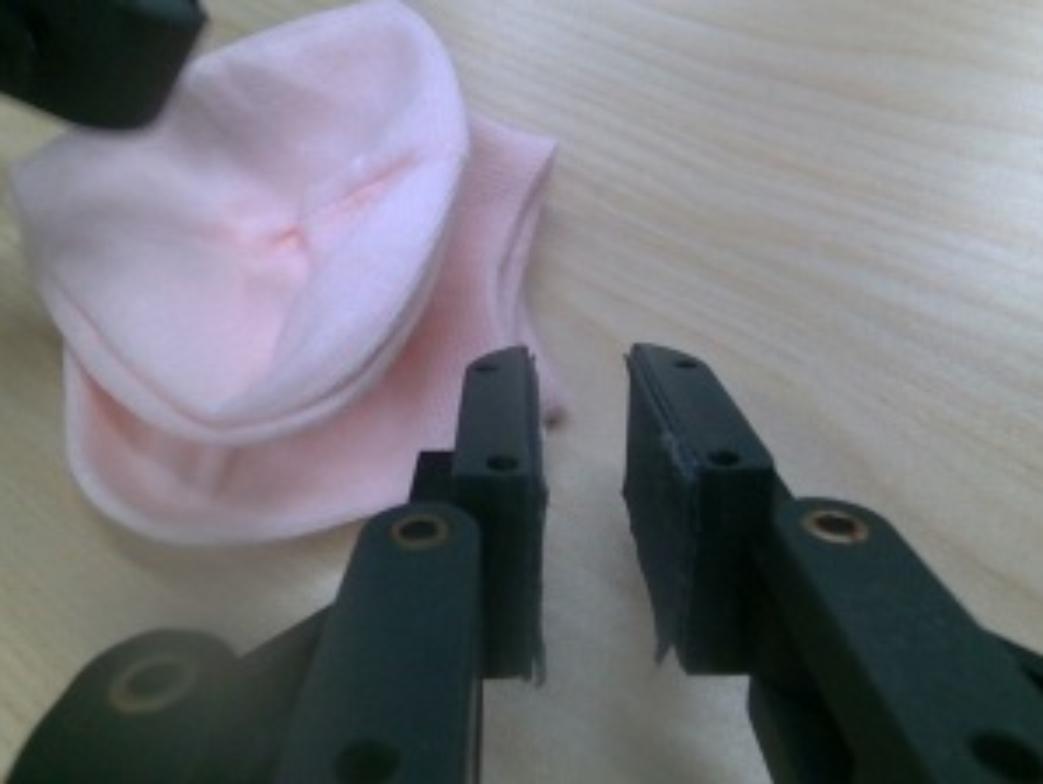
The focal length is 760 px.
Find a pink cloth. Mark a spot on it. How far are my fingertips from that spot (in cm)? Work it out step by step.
Where the fingertips would meet: pixel (573, 407), depth ≈ 11.2 cm
Pink cloth: pixel (281, 239), depth ≈ 13.2 cm
Forward = object depth - fingertip depth = 13.2 - 11.2 = 2.0 cm
Right of the fingertips ≈ -4.9 cm
Down from the fingertips ≈ -2.8 cm
Total distance = sqrt(forward^2 + right^2 + down^2) = sqrt(2.0^2 + (-4.9)^2 + (-2.8)^2) = 6.0 cm
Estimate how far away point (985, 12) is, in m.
0.188
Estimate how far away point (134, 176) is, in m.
0.134
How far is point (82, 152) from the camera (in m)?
0.135
